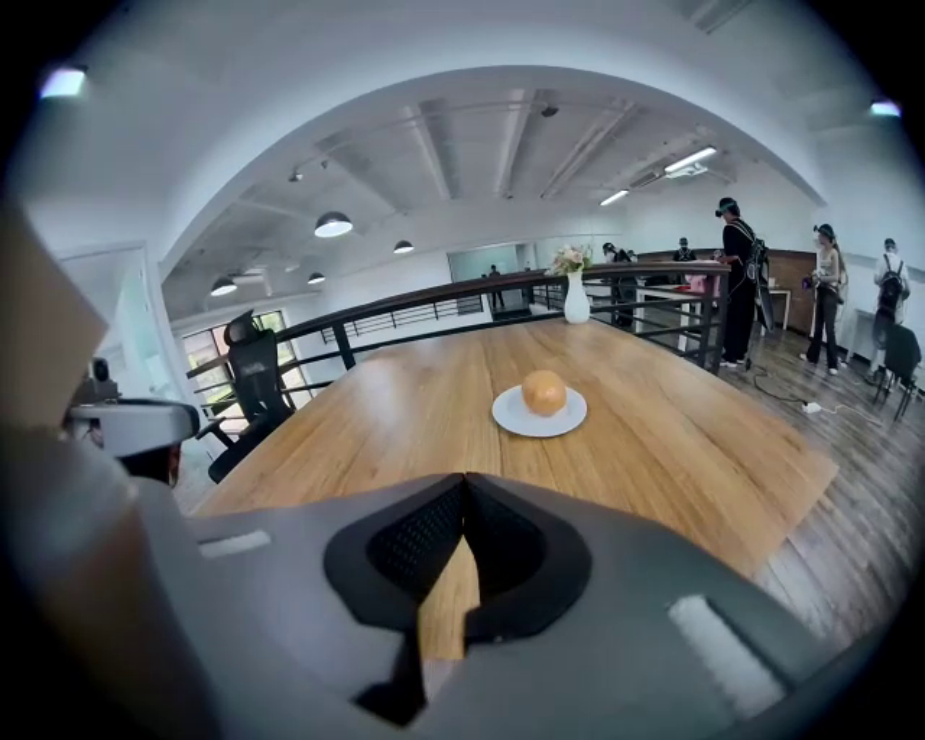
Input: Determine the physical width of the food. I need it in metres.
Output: Best guess: 0.065 m.
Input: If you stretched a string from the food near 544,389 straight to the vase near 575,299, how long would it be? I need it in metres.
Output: My estimate is 0.653 m.
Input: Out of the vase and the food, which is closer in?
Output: The food.
